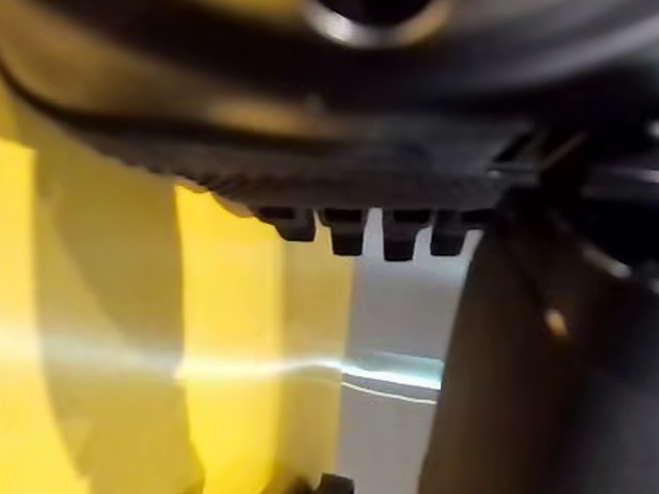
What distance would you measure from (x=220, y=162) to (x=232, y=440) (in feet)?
0.42

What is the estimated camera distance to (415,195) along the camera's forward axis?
73mm

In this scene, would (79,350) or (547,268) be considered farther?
(79,350)

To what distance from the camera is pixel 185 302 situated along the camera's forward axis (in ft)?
0.41

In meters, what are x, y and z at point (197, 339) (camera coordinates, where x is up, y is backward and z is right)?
(-0.028, -0.132, -0.040)

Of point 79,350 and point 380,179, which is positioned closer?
point 380,179

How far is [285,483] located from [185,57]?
20.6 centimetres

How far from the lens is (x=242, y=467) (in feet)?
0.55

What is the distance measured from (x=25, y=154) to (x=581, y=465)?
9.7 cm

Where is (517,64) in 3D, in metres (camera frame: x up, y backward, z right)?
(0.019, -0.045, 0.019)

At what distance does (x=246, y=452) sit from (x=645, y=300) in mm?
162

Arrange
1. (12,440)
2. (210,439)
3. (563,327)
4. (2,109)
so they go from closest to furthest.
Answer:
(563,327) → (2,109) → (12,440) → (210,439)

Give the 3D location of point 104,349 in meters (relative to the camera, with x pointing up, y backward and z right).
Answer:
(-0.024, -0.102, -0.051)

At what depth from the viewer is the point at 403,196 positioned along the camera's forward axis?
0.07m

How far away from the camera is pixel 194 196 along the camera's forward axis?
5.02 inches

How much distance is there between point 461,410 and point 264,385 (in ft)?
0.40

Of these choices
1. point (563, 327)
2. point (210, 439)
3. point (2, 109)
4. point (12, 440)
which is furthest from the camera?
point (210, 439)

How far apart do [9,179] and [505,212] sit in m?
0.08

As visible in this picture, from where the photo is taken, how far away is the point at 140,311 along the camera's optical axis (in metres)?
0.11

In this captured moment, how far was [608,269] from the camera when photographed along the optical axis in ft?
0.14

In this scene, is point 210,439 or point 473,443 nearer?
point 473,443

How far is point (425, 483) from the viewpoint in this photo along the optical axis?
0.256 ft

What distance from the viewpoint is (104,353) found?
0.10 m
